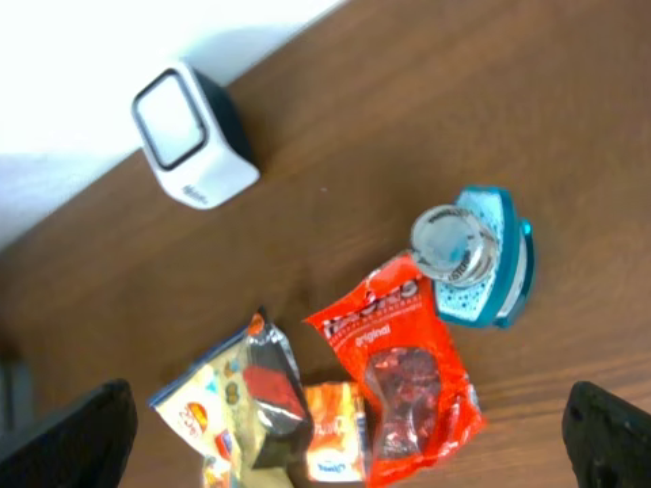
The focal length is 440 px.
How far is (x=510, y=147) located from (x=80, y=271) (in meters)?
0.567

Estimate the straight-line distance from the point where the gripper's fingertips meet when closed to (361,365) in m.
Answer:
0.255

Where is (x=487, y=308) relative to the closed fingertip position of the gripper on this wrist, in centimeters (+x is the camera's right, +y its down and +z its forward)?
(7.5, -0.3, 11.6)

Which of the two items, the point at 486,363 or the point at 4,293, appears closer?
the point at 486,363

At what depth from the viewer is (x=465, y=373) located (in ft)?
1.045

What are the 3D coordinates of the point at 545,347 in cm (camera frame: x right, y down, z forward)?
(15.7, 7.4, 30.5)

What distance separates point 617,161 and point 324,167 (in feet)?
0.800

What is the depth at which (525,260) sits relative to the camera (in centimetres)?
28.0

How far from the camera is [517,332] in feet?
1.036

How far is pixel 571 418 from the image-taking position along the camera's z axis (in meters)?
0.090

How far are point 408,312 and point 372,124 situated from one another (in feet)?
0.596

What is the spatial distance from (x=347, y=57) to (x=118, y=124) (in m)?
0.295

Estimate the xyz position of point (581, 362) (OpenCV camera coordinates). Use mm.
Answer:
(176, 81, 292)

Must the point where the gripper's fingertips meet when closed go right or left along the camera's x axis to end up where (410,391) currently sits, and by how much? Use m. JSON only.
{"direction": "right", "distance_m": 0.057}

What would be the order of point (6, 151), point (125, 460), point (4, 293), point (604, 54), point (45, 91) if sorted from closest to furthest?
point (125, 460), point (604, 54), point (45, 91), point (6, 151), point (4, 293)

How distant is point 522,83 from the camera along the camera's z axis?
339mm

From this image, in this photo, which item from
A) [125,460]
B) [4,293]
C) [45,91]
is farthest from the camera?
[4,293]

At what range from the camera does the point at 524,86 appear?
33.8 cm

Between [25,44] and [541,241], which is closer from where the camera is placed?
[541,241]

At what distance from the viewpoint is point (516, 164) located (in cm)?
33.3

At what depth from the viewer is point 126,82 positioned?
48.2 cm

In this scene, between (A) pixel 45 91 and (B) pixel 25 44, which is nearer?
(B) pixel 25 44

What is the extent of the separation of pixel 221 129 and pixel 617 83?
33.5 centimetres

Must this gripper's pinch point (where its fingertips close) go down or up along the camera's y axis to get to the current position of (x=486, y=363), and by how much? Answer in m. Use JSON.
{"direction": "down", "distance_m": 0.056}

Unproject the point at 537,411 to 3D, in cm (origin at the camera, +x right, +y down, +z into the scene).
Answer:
(15.0, 11.8, 30.2)

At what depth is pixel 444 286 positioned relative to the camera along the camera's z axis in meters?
0.215

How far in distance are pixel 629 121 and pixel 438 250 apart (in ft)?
0.733
